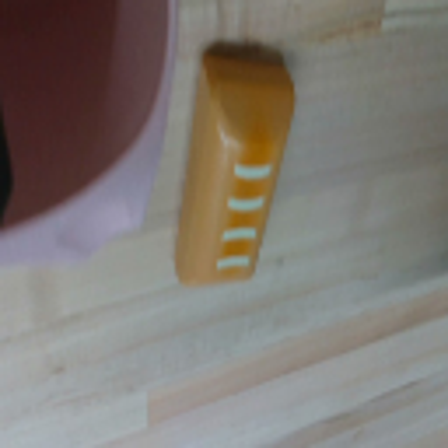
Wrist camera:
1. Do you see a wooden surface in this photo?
Yes, a light wooden one.
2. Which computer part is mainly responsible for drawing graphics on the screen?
The GPU, or graphics processor.
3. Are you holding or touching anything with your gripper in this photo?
No, I don't see my gripper holding or touching anything.
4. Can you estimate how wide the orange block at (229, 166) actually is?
4.3cm
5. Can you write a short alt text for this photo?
A blurry view of an orange-brown block with four pale stripes lying on a light wooden surface beside a pale pink object with a dark red interior.
